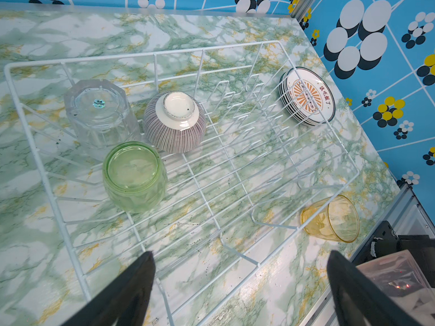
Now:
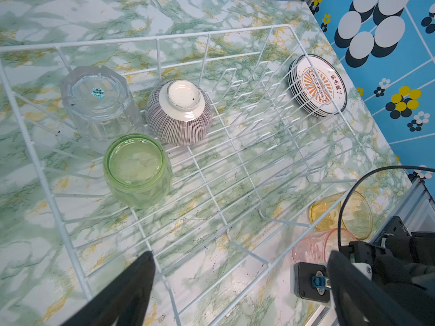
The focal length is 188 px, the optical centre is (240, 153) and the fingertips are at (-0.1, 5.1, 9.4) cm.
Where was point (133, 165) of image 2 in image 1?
[130, 171]
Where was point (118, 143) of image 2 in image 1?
[116, 150]
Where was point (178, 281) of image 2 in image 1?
[172, 284]
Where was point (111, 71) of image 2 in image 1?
[111, 84]
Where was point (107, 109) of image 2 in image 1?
[107, 119]
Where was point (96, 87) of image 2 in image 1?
[97, 98]
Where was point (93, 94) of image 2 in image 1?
[94, 105]
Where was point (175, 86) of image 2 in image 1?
[171, 97]
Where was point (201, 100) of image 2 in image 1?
[195, 110]
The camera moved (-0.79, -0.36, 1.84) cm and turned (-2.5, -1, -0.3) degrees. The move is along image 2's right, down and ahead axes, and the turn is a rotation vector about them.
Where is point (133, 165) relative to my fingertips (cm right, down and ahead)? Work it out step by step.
Match in image 1: (130, 171)
Lens distortion: small
Corrected for the turn = (130, 171) rotated by (2.5, 1, 0.3) degrees = (135, 162)
Disparity in y = 162 - 165 = -3 px, too small to triangulate
Depth ≈ 20.4 cm
Right of the camera = (x - centre x) × depth / focal length = (133 - 240) × 20.4 / 188 = -11.6 cm
Down from the camera = (y - centre y) × depth / focal length = (165 - 153) × 20.4 / 188 = 1.3 cm
From the fingertips = (right, down, depth) - fingertips = (-11.6, 1.3, 20.4) - (-0.1, 5.1, 9.4) = (-11.5, -3.8, 11.0) cm
Between the fingers? no
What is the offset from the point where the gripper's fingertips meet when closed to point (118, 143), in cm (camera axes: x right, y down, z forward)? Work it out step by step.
Match in image 1: (116, 150)
Lens distortion: small
Corrected for the turn = (116, 150) rotated by (2.5, 1, 0.3) degrees = (120, 141)
Disparity in x = 120 - 118 = 2 px, too small to triangulate
Depth ≈ 20.3 cm
Right of the camera = (x - centre x) × depth / focal length = (118 - 240) × 20.3 / 188 = -13.2 cm
Down from the camera = (y - centre y) × depth / focal length = (143 - 153) × 20.3 / 188 = -1.1 cm
From the fingertips = (right, down, depth) - fingertips = (-13.2, -1.1, 20.3) - (-0.1, 5.1, 9.4) = (-13.1, -6.2, 10.9) cm
Between the fingers? no
